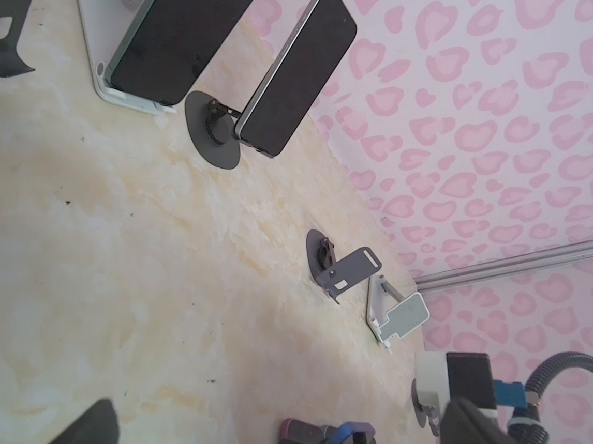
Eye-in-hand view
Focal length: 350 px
the depth move for the white stand at (107, 7) to reach the phone stand at (341, 274), relative to the camera, is farther
Compared with the white stand at (107, 7), the jaws are further to the right in the image.
Moving the white stand at (107, 7) over to the phone stand at (341, 274) requires a horizontal shift in the frame to the right.
the on-screen vertical direction for getting the phone stand at (341, 274) to the white stand at (107, 7) is up
